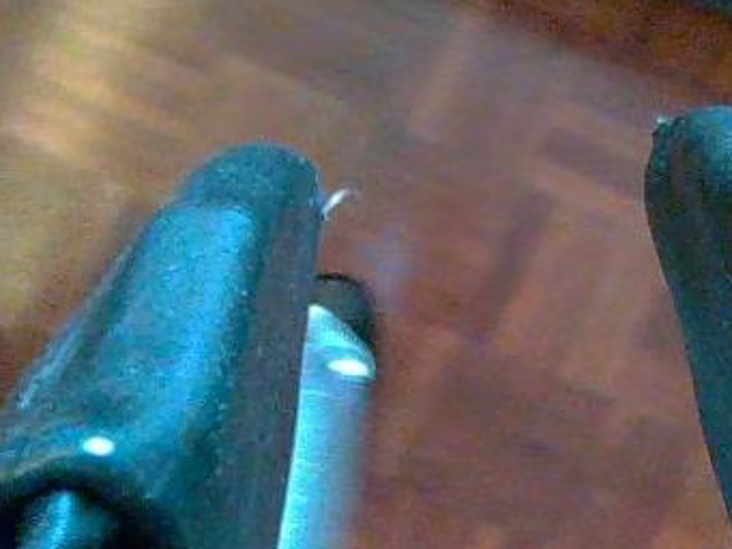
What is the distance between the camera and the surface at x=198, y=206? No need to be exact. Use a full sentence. Relative to the camera, the surface at x=198, y=206 sits at a depth of 75 mm.
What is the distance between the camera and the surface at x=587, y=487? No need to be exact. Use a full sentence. Relative to the camera, the surface at x=587, y=487 sits at a depth of 678 mm.
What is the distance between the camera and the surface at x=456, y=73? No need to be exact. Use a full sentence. Relative to the camera, the surface at x=456, y=73 sits at a depth of 644 mm.
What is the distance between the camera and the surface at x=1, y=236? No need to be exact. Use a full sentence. Relative to the camera, the surface at x=1, y=236 sits at a depth of 702 mm.
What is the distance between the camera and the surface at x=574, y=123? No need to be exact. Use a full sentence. Relative to the camera, the surface at x=574, y=123 sits at a depth of 639 mm.
